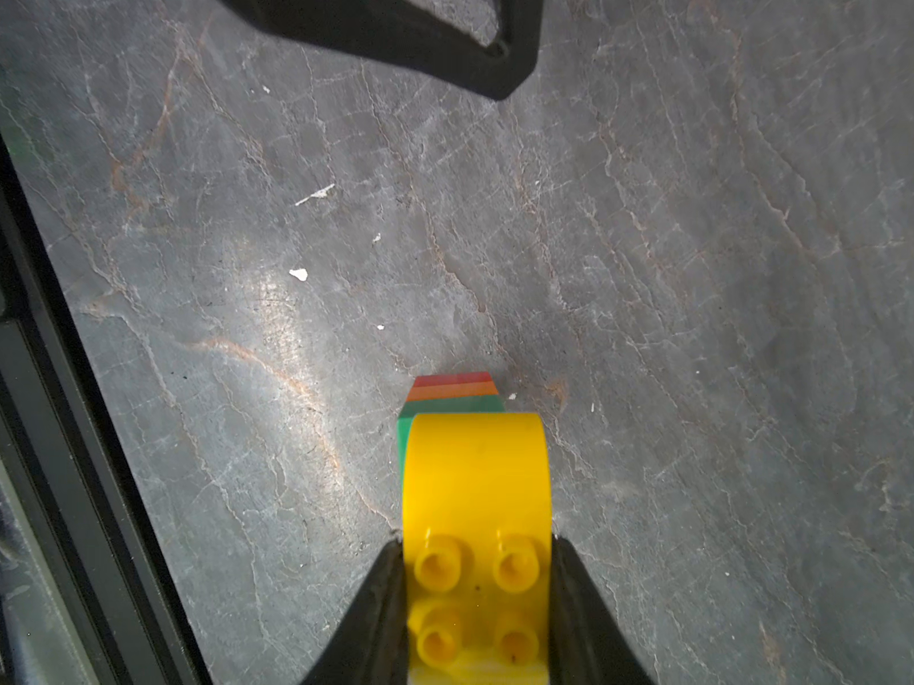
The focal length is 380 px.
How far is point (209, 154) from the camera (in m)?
0.220
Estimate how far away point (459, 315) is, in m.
0.237
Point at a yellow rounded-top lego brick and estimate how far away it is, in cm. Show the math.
Pixel: (478, 503)
Endpoints: (404, 549), (550, 549)
Size in the image = 550 - 404 = 146 px
Physical size ≈ 3.1 cm
Distance = focal length × physical size / size in the image = 380 × 3.1 / 146 = 8.1 cm
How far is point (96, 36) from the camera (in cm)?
21.0
